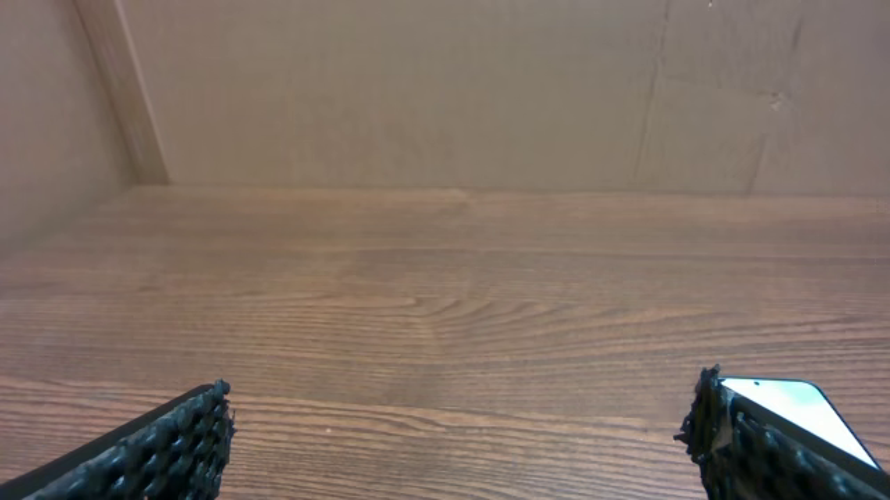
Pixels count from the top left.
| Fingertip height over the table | 16.7 centimeters |
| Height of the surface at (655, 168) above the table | 3.1 centimeters |
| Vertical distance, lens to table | 24.4 centimeters |
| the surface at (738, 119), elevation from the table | 9.3 centimeters |
